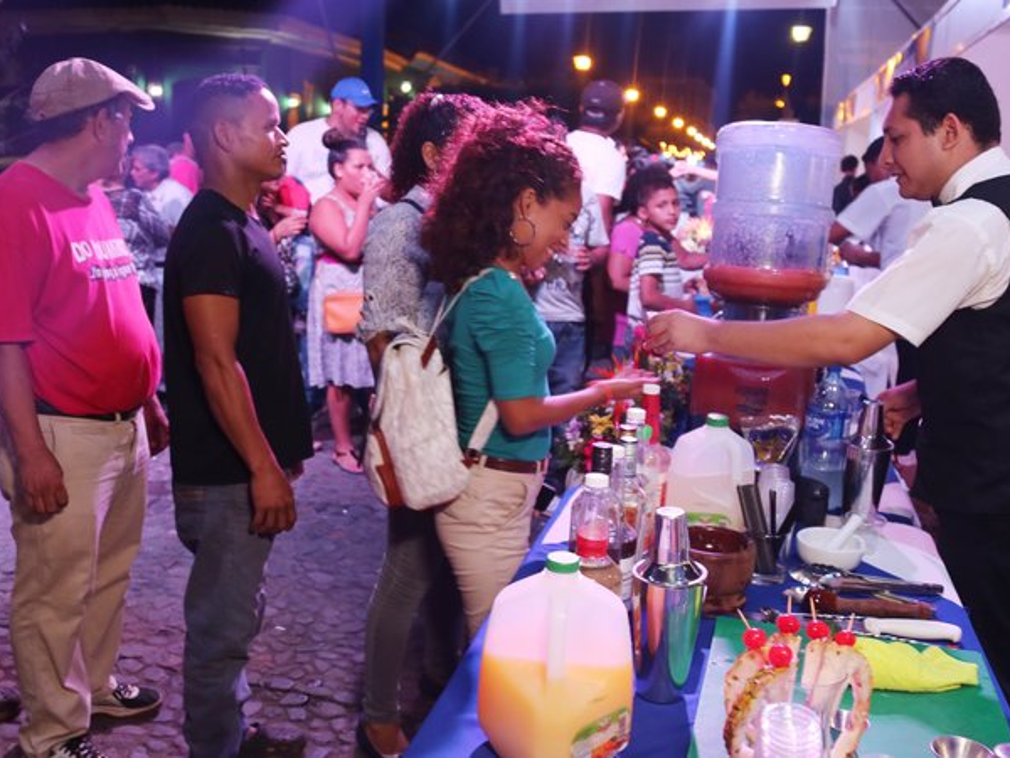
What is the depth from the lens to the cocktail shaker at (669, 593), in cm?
160.8
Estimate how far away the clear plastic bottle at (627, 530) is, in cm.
205.9
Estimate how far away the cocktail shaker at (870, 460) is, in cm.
244.5
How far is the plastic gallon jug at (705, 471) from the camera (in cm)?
229.9
